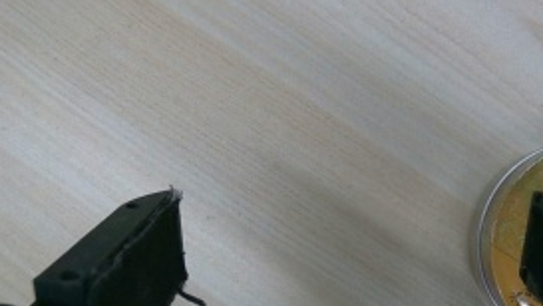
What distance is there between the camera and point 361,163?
0.520ft

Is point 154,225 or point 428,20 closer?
point 154,225

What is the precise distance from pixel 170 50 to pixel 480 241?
132 mm

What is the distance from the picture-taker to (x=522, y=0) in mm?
156

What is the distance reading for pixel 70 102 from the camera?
17.6 centimetres

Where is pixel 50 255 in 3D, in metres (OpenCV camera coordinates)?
(-0.084, 0.039, 0.171)

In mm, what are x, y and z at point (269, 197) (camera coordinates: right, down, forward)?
(0, 17, 162)

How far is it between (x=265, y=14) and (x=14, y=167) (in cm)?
11.3

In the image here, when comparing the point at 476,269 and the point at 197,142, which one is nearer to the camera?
the point at 476,269

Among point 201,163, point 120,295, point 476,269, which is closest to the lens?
point 120,295

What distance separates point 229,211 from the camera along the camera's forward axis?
0.536ft

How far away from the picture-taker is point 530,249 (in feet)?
0.284

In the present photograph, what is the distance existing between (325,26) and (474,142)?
7.0 cm

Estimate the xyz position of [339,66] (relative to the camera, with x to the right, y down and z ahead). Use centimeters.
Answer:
(2.6, -3.2, 16.3)

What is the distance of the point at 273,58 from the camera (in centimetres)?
16.7

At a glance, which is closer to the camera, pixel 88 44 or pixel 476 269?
pixel 476 269

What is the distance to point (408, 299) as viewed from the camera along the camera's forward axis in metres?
0.151

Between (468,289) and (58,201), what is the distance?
158 millimetres

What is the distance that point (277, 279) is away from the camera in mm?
158

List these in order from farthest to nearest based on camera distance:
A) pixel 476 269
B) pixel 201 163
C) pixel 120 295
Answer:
pixel 201 163 > pixel 476 269 > pixel 120 295

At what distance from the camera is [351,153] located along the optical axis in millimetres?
159

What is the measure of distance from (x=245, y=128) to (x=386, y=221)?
0.063 meters
